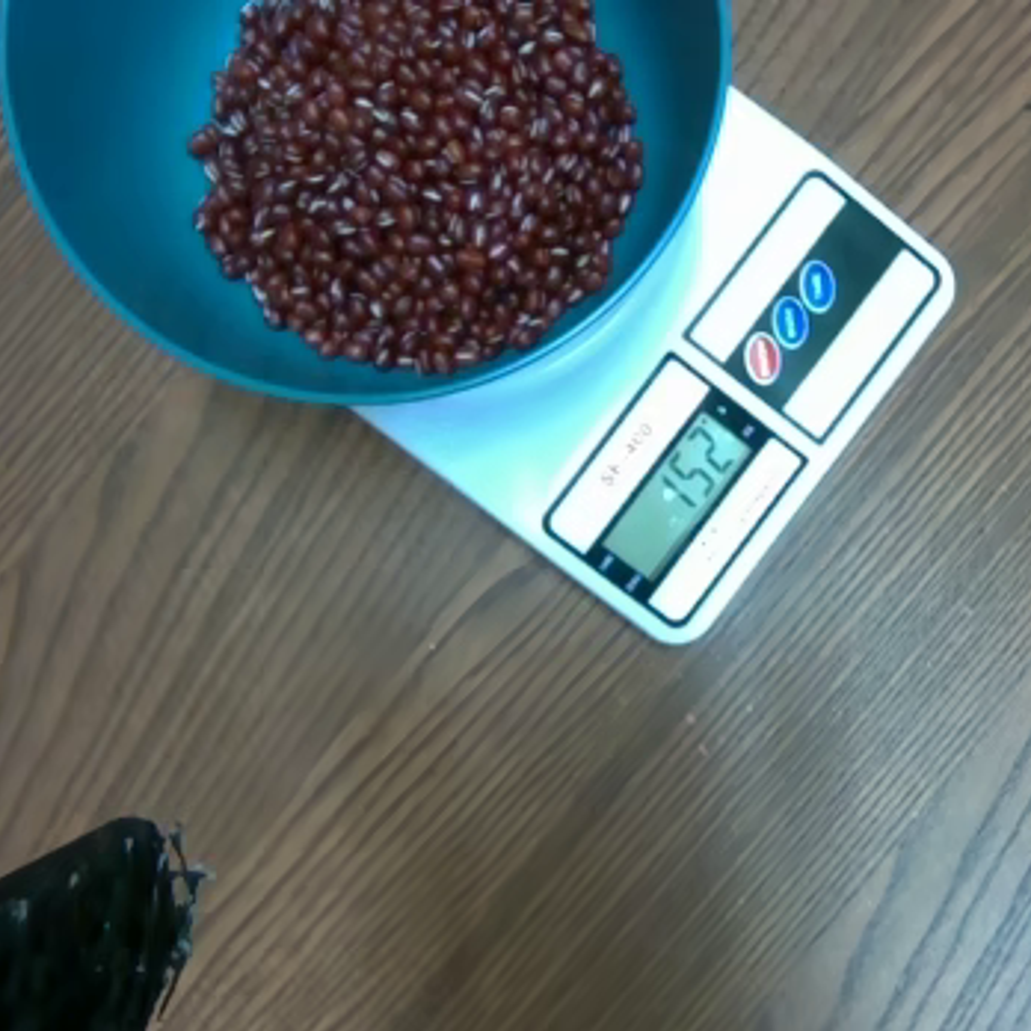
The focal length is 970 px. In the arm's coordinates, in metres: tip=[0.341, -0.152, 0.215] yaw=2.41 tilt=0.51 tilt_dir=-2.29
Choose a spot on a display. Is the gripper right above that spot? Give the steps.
Display: at (706, 460)
Going straight down, the gripper lands at: (647, 675)
Gap right in the picture ≈ 0.019 m
Gap up in the picture ≈ 0.068 m
Picture right, in the arm's axes = (cos(yaw), sin(yaw)) = (cos(2.41), sin(2.41)) = (-0.744, 0.668)
Picture up, in the arm's axes = (-sin(yaw), cos(yaw)) = (-0.668, -0.744)
Move = gap right × picture right + gap up × picture up = 0.019 × (-0.744, 0.668) + 0.068 × (-0.668, -0.744) = (-0.060, -0.038) m
Target = tip + move = (0.341, -0.152) + (-0.060, -0.038) = (0.281, -0.190) m
Distance to move = √((-0.060)² + (-0.038)²) = 0.071 m
Lined up (within 0.02 m)? 0.071 ≥ 0.02, so no
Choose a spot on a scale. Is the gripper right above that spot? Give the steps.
Scale: at (647, 454)
Going straight down, the gripper lands at: (647, 675)
Gap right in the picture ≈ -0.001 m
Gap up in the picture ≈ 0.069 m
Picture right, in the arm's axes = (cos(yaw), sin(yaw)) = (cos(2.41), sin(2.41)) = (-0.744, 0.668)
Picture up, in the arm's axes = (-sin(yaw), cos(yaw)) = (-0.668, -0.744)
Move = gap right × picture right + gap up × picture up = -0.001 × (-0.744, 0.668) + 0.069 × (-0.668, -0.744) = (-0.045, -0.052) m
Target = tip + move = (0.341, -0.152) + (-0.045, -0.052) = (0.296, -0.204) m
Distance to move = √((-0.045)² + (-0.052)²) = 0.069 m
Lined up (within 0.02 m)? 0.069 ≥ 0.02, so no
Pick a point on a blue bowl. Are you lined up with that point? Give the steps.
Blue bowl: at (105, 60)
Going straight down, the gripper lands at: (647, 675)
Gap right in the picture ≈ -0.140 m
Gap up in the picture ≈ 0.162 m
Picture right, in the arm's axes = (cos(yaw), sin(yaw)) = (cos(2.41), sin(2.41)) = (-0.744, 0.668)
Picture up, in the arm's axes = (-sin(yaw), cos(yaw)) = (-0.668, -0.744)
Move = gap right × picture right + gap up × picture up = -0.140 × (-0.744, 0.668) + 0.162 × (-0.668, -0.744) = (-0.004, -0.214) m
Target = tip + move = (0.341, -0.152) + (-0.004, -0.214) = (0.337, -0.366) m
Distance to move = √((-0.004)² + (-0.214)²) = 0.214 m
Lined up (within 0.02 m)? 0.214 ≥ 0.02, so no
